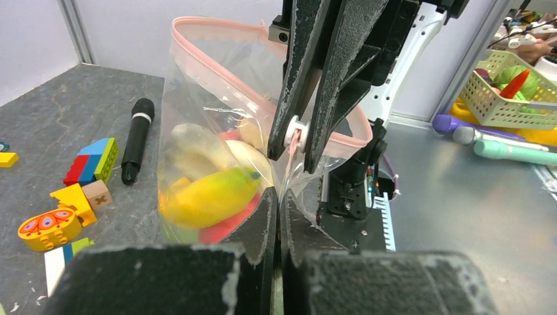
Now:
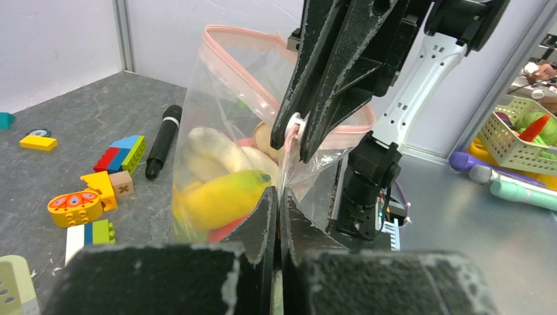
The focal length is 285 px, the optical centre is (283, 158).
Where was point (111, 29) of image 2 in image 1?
[57, 18]
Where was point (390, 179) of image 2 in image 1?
[377, 157]
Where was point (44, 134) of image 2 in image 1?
[2, 148]
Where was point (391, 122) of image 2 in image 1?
[375, 97]
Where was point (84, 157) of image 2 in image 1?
[51, 169]
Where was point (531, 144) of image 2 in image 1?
[512, 100]
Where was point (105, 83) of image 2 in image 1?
[62, 80]
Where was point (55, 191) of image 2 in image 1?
[25, 211]
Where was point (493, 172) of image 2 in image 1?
[476, 132]
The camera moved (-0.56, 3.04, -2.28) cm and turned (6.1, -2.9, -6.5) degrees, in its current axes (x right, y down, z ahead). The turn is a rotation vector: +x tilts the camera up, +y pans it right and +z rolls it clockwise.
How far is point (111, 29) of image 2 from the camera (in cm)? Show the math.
Same point in image 1: (57, 18)
Lens distortion: small
Without the rotation = (57, 18) rotated by (-6.1, 2.9, 6.5) degrees = (103, 37)
Shift in x = 103 − 111 = -8 px, too small to triangulate
Depth by eye ≈ 81.5 cm
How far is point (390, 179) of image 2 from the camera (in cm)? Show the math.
Same point in image 1: (377, 157)
Lens distortion: small
Without the rotation = (377, 157) rotated by (-6.1, 2.9, 6.5) degrees = (392, 199)
Shift in y = 199 − 179 = 20 px
Pixels from centre = 199 − 158 = 41 px
Depth = (focal length × move down − pixels from centre × move ahead) ÷ shift = (285 × 3.04 − 41 × (-2.28)) ÷ 20 = (866.4 − (-93.48)) ÷ 20 = 959.88 ÷ 20 = 48.0 cm
